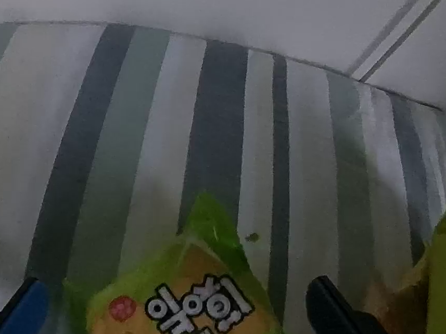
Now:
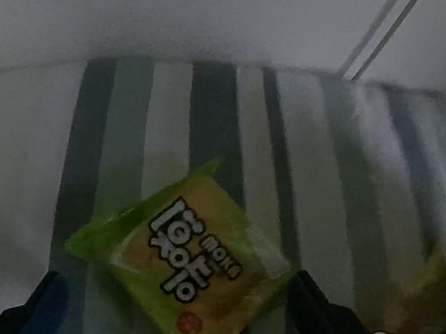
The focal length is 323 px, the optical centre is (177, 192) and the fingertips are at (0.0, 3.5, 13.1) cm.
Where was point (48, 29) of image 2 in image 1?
out of view
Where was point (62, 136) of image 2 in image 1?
[66, 105]
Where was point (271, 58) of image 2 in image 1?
[283, 46]
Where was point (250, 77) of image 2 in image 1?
[261, 63]
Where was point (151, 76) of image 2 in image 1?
[164, 49]
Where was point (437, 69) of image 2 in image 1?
[444, 83]
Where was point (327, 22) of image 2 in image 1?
[342, 16]
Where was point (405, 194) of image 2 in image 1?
[398, 201]
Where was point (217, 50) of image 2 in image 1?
[233, 31]
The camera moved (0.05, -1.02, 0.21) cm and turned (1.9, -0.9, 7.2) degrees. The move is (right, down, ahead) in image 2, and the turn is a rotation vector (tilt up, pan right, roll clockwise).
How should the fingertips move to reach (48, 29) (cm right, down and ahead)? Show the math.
Match in image 1: out of view, so can't triangulate
Depth by eye ≈ 14.0 cm
Right of the camera ≈ -6.6 cm
Down from the camera ≈ -8.3 cm
Offset = (right, down, depth) - fingertips = (-6.6, -8.3, 14.0) - (0.0, 3.5, 13.1) = (-6.6, -11.8, 0.9) cm
Would closing now pinch that exact spot? no
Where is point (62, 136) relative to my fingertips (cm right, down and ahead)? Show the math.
Match in image 1: (66, 105)
Lens distortion: too large to triangulate
Depth by eye ≈ 15.1 cm
Right of the camera ≈ -5.7 cm
Down from the camera ≈ -2.8 cm
Offset = (right, down, depth) - fingertips = (-5.7, -2.8, 15.1) - (0.0, 3.5, 13.1) = (-5.7, -6.3, 2.0) cm
Would closing now pinch that exact spot? no
